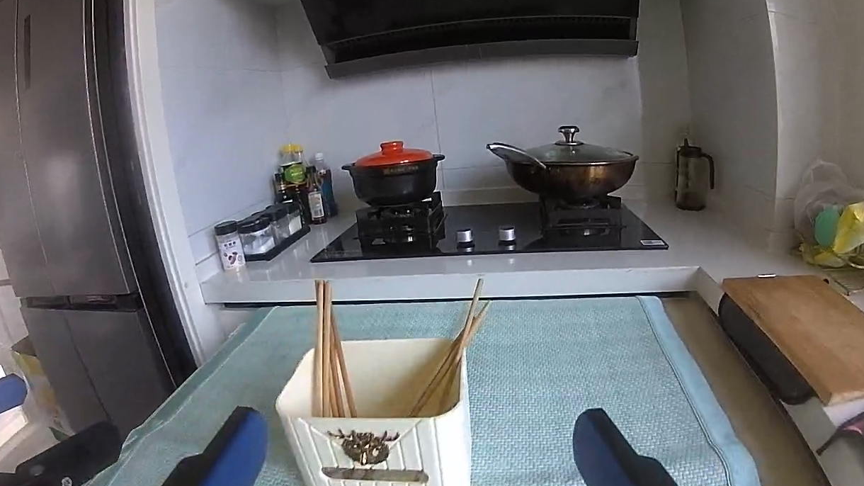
Q1. closer one? the wooden cutting board at [777, 304] / the red-lidded pot at [399, 173]
Reply in plain English.
A1. The wooden cutting board is the nearer one.

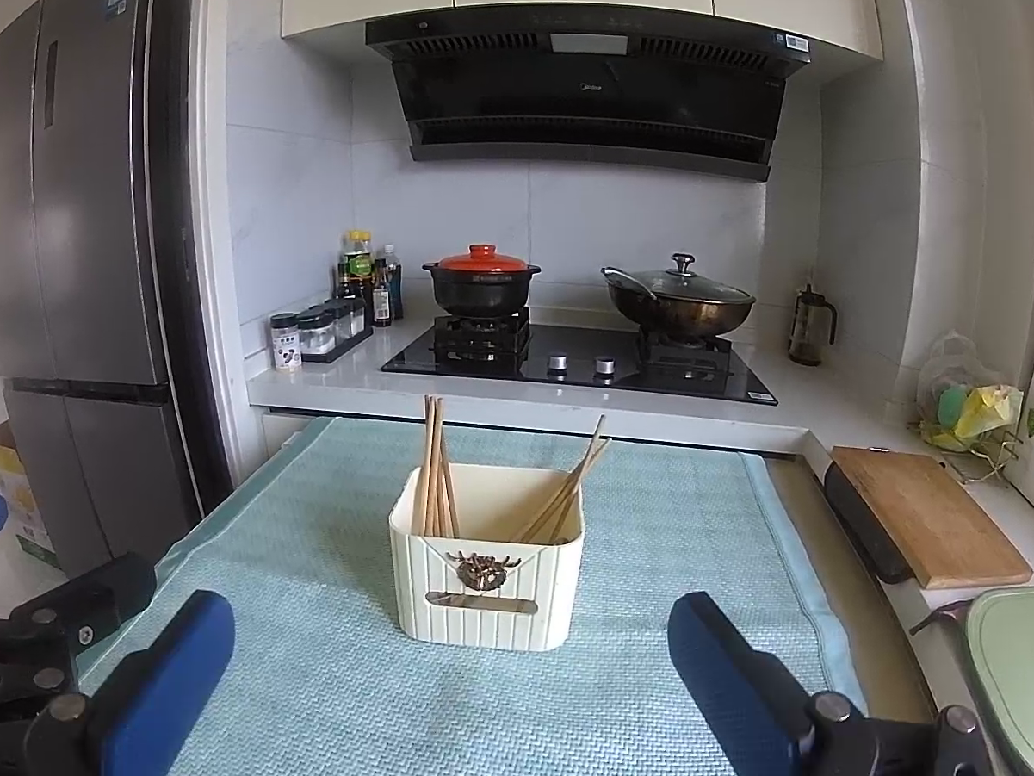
Q2. closer one? the wooden cutting board at [899, 503] / the red-lidded pot at [479, 282]
Reply in plain English.
A2. The wooden cutting board is the nearer one.

